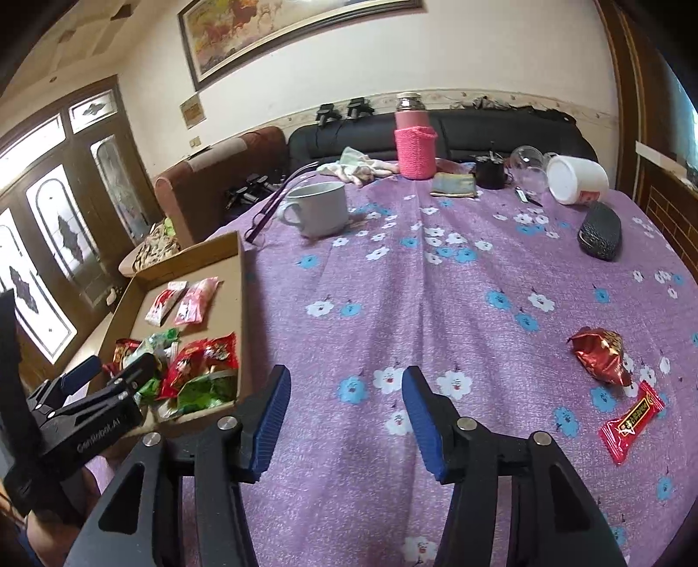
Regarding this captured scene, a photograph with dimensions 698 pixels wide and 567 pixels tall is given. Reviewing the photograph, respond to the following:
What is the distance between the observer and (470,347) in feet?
0.63

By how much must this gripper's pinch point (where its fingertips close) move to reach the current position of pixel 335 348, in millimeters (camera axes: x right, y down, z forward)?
(-9, 3, 93)

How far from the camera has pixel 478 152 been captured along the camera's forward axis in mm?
1102

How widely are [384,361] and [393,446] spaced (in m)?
0.07

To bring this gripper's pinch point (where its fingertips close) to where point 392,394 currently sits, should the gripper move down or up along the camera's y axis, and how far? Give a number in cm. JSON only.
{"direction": "down", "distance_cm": 2.9}

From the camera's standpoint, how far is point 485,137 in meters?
1.05

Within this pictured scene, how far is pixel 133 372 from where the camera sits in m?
0.14

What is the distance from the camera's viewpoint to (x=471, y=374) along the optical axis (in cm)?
17.5

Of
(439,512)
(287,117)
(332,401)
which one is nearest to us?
(439,512)

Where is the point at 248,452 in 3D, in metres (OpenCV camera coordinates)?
(-0.028, 0.044, 0.065)

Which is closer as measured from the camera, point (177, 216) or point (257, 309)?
point (257, 309)

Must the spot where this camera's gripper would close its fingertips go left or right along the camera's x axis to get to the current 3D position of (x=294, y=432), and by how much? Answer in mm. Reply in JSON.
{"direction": "left", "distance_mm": 37}

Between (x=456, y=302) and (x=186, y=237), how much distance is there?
1.44m

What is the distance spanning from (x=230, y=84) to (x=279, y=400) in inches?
93.66

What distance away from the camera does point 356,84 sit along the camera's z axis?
4.162 feet

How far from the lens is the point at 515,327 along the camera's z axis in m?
0.19

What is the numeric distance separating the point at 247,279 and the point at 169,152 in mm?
2925

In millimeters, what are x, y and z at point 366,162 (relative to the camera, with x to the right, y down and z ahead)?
(51, -332, 576)

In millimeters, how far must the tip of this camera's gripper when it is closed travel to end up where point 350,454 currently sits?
65

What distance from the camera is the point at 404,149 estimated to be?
1.536 feet

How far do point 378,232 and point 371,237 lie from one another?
1.5 centimetres

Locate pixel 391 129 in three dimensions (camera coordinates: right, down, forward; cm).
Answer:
(25.1, -92.6, 121.7)

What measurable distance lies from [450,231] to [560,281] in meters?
0.15

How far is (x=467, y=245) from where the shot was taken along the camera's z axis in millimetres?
283

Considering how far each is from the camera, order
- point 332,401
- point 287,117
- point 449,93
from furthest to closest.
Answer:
point 287,117 > point 449,93 > point 332,401

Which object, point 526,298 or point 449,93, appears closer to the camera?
point 526,298

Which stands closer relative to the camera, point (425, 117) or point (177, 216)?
point (425, 117)
